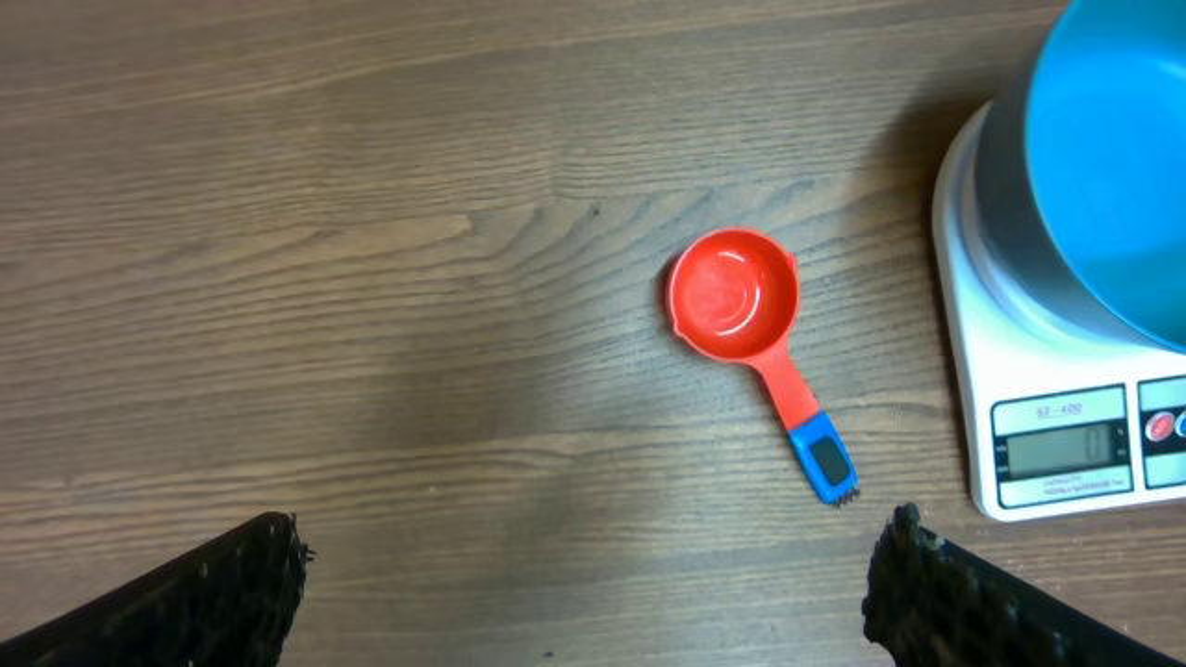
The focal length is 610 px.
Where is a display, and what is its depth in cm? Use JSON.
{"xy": [1060, 451], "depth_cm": 29.6}
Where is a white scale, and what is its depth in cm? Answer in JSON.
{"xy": [1072, 395], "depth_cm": 29.4}
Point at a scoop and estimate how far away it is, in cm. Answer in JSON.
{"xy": [734, 276], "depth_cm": 31.3}
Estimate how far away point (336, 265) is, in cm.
32.3
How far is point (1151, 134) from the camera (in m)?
0.281
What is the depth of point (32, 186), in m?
0.327
